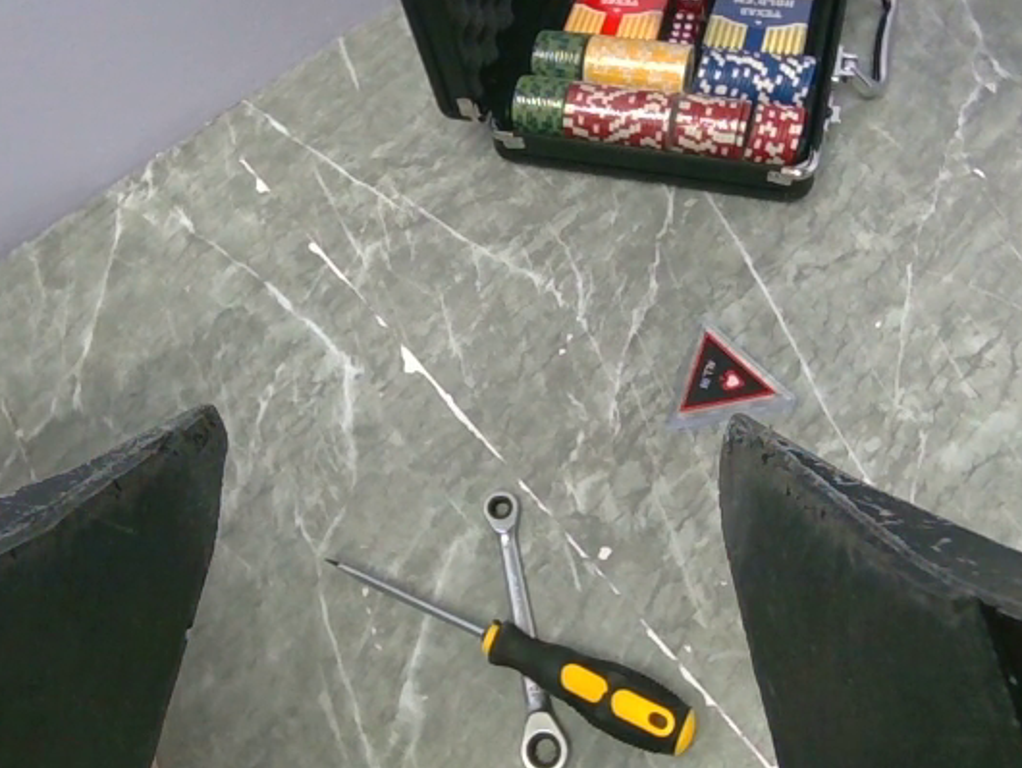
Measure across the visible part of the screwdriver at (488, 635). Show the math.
True span ≈ 19.7 cm
Opposite edges: (341, 561), (693, 738)
Span in the image = √((693 − 341)² + (738 − 561)²) = 394 px
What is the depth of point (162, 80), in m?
0.60
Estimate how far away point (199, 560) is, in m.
0.14
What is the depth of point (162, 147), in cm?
63.8
